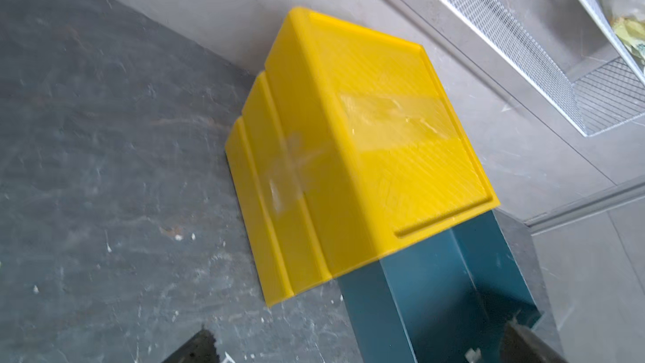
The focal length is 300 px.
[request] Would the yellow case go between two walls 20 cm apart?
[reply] Nope
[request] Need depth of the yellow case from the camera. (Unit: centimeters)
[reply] 21.3 cm
